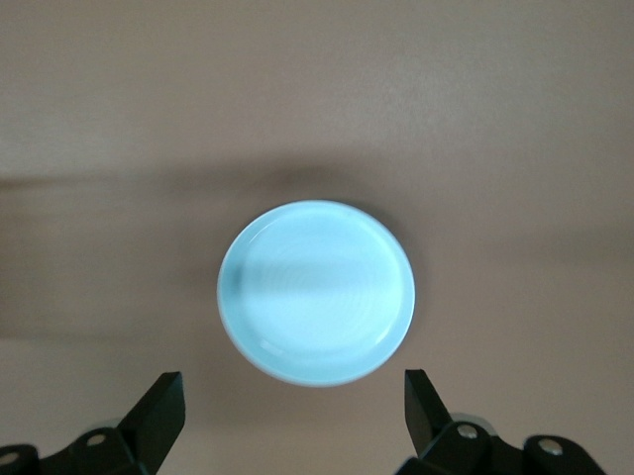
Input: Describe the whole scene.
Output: A round, light blue dish sits on a plain beige-grey surface, seen from above. Soft shadows fall across the surface, and dark parts of the gripper reach in from the bottom corners.
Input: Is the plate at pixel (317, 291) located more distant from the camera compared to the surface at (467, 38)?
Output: yes
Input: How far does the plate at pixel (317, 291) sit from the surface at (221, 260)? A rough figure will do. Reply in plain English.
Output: Roughly 100mm.
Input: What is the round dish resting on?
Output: The round dish is resting on a plain beige-grey surface.
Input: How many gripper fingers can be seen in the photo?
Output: Two gripper fingers can be seen.
